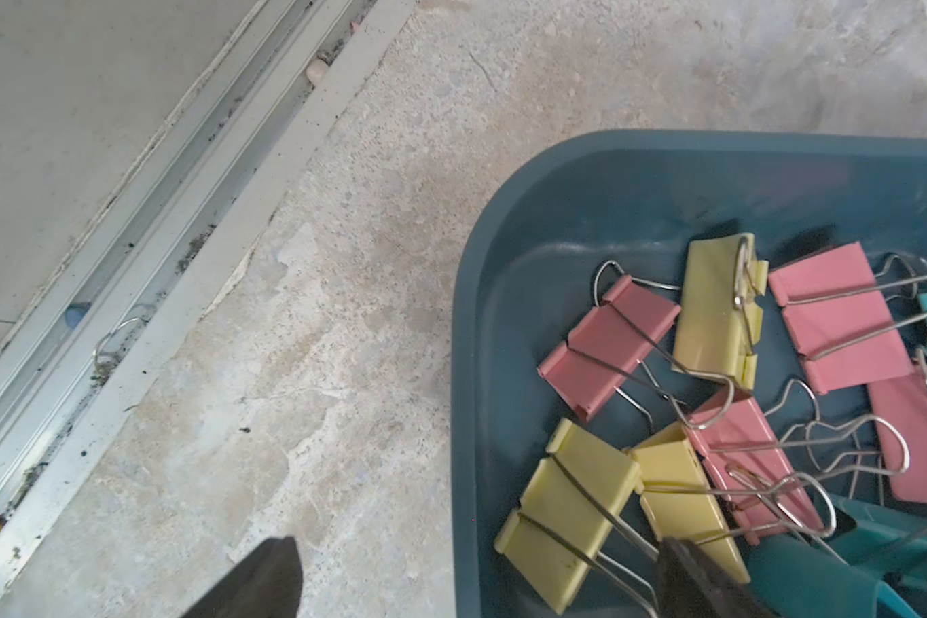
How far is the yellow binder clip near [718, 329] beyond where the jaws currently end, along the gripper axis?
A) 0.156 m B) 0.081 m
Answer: B)
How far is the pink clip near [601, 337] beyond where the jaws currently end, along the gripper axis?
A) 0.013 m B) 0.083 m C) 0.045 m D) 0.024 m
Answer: B)
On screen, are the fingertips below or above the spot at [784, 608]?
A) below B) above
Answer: B)
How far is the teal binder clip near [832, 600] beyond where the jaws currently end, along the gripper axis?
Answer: 0.021 m
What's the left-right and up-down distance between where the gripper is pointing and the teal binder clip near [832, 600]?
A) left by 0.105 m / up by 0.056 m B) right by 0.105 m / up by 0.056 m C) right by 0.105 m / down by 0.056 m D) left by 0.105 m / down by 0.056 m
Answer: C)
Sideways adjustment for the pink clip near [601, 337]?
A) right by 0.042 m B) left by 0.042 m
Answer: A)
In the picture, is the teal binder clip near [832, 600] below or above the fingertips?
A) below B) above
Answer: A)
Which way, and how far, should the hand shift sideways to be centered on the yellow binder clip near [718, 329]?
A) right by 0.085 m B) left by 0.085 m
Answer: A)
